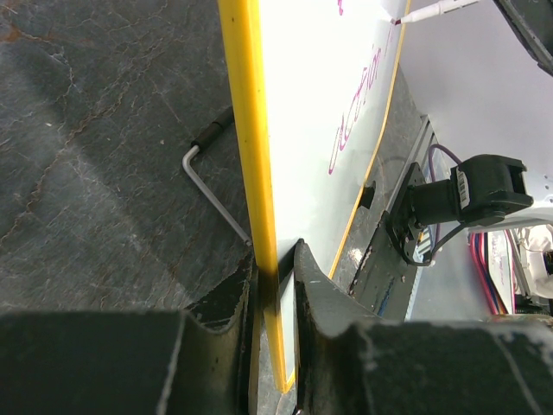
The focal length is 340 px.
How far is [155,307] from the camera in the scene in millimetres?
191

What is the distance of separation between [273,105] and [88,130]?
0.14 metres

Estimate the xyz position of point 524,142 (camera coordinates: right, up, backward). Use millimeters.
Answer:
(495, 135, -686)

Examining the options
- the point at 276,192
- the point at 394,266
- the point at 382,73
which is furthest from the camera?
the point at 394,266

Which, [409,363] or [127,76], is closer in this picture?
[409,363]

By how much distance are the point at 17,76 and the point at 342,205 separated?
0.637 ft

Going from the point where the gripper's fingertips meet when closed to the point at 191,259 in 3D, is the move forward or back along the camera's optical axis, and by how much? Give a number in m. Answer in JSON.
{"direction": "forward", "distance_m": 0.066}

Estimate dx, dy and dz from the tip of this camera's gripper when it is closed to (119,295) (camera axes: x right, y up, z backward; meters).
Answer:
(-0.083, -0.026, -0.028)

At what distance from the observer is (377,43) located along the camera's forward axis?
0.675 ft

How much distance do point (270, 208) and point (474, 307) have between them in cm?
76.5

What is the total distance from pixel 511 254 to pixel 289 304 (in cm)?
105.2

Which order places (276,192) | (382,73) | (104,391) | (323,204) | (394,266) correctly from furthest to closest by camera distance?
(394,266)
(382,73)
(323,204)
(276,192)
(104,391)

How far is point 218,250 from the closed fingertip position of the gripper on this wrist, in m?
0.09

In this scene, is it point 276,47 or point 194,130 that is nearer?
point 276,47

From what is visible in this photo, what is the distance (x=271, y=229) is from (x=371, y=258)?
0.33 metres

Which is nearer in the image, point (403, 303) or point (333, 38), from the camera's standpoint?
point (333, 38)

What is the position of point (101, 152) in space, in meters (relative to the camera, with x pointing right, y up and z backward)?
(-0.099, 0.031, -0.185)

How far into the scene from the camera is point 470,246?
77.7cm

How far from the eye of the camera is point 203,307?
85mm

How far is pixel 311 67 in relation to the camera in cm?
10.3

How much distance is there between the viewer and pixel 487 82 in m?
0.65

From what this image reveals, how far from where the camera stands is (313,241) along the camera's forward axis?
0.17 meters

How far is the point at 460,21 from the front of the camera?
60.9 cm

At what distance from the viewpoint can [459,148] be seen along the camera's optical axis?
0.75 metres

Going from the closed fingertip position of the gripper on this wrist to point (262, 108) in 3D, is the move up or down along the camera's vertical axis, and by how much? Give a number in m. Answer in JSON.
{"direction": "up", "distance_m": 0.042}

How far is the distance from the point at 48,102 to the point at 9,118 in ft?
0.07

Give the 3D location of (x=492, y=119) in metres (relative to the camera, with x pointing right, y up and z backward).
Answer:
(0.429, 0.181, -0.685)
